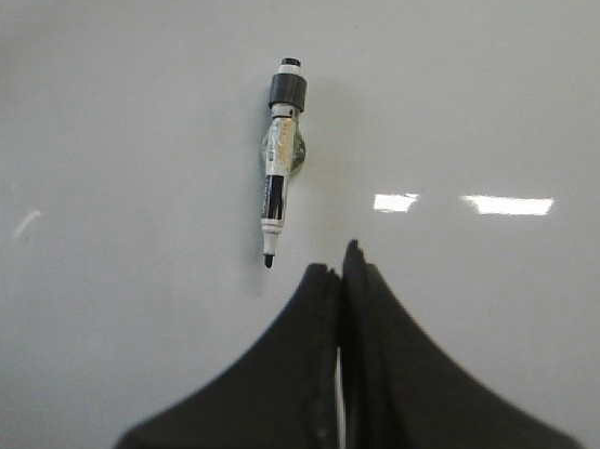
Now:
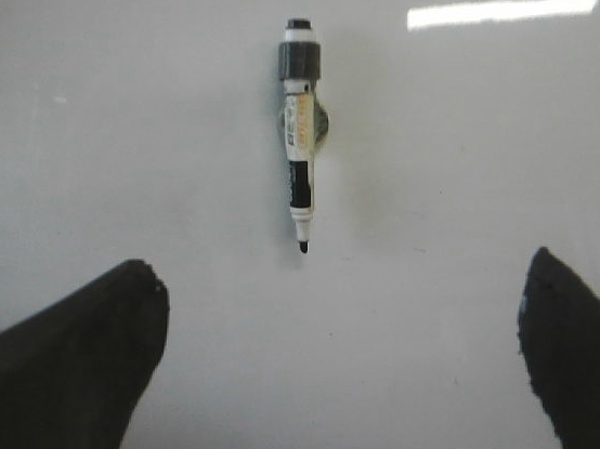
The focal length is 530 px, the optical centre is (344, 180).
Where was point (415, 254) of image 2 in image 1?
hidden
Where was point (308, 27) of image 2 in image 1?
[298, 65]
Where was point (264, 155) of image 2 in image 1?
[244, 182]
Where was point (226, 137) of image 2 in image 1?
[213, 164]
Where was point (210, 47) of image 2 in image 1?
[213, 88]
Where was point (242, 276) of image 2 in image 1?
[203, 298]
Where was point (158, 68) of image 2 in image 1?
[165, 101]
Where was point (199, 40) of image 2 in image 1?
[205, 83]
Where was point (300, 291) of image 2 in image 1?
[257, 318]
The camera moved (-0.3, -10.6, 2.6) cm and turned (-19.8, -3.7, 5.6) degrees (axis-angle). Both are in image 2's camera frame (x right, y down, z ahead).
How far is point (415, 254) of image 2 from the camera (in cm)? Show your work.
Same point in image 1: hidden, so can't triangulate
Estimated depth ≈ 34.5 cm
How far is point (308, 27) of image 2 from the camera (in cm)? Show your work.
Same point in image 1: (298, 65)
Lens distortion: small
Without the rotation = (298, 65) rotated by (19.8, 3.7, -5.6) degrees = (306, -146)
Disparity in y = -146 - 27 = -173 px
Pixels from centre = -146 - 180 = -326 px
Depth = (focal length × move down - pixels from centre × move ahead) / disparity = (530 × (-10.6) - (-326) × 2.6) / (-173) = (-5618 - (-847.6)) / (-173) = -4770.4 / (-173) = 27.6 cm
